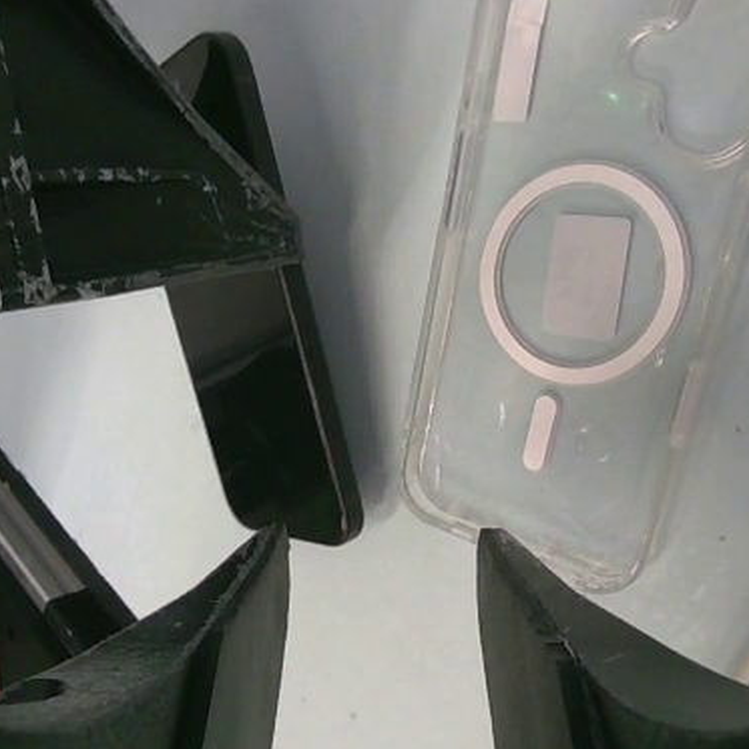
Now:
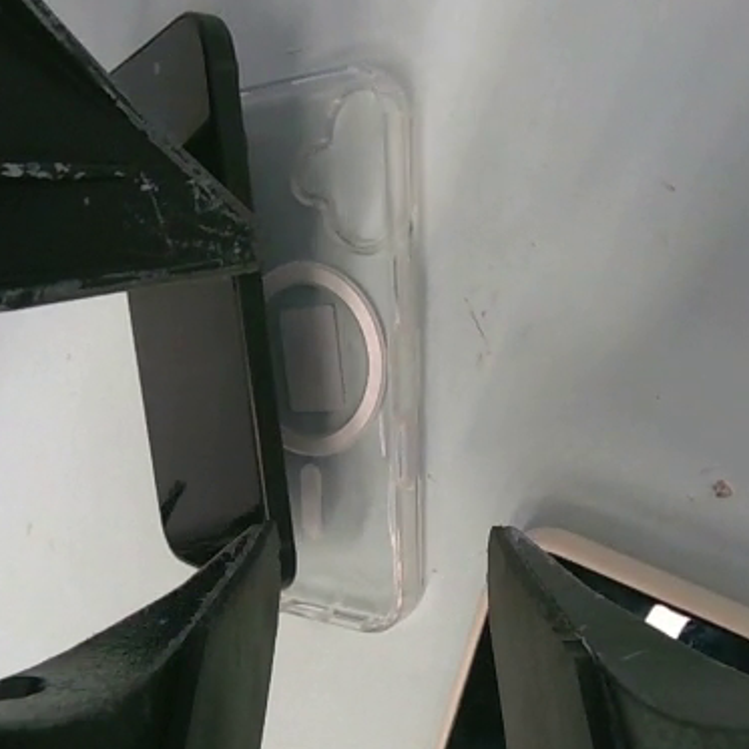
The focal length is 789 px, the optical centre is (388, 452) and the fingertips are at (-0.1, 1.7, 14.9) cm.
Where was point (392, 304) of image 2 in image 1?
[716, 227]
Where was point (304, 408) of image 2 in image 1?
[561, 331]
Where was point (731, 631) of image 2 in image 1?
out of view
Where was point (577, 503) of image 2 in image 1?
out of view
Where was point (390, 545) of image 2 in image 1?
[638, 498]
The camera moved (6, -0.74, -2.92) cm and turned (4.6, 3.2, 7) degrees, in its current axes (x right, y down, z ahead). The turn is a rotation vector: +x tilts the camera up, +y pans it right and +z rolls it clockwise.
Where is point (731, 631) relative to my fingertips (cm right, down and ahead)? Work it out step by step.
Same point in image 1: out of view, so can't triangulate
Depth ≈ 16.6 cm
Right of the camera = (x - centre x) × depth / focal length = (731 - 388) × 16.6 / 789 = 7.2 cm
Down from the camera = (y - centre y) × depth / focal length = (631 - 452) × 16.6 / 789 = 3.8 cm
Offset = (right, down, depth) - fingertips = (7.2, 3.8, 16.6) - (-0.1, 1.7, 14.9) = (7.3, 2.1, 1.7) cm
Is that point where the fingertips would close? no
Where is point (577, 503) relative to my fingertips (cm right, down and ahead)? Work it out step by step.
Same point in image 1: out of view, so can't triangulate
Depth ≈ 19.2 cm
Right of the camera = (x - centre x) × depth / focal length = (577 - 388) × 19.2 / 789 = 4.6 cm
Down from the camera = (y - centre y) × depth / focal length = (503 - 452) × 19.2 / 789 = 1.2 cm
Offset = (right, down, depth) - fingertips = (4.6, 1.2, 19.2) - (-0.1, 1.7, 14.9) = (4.7, -0.5, 4.3) cm
Is that point where the fingertips would close? no
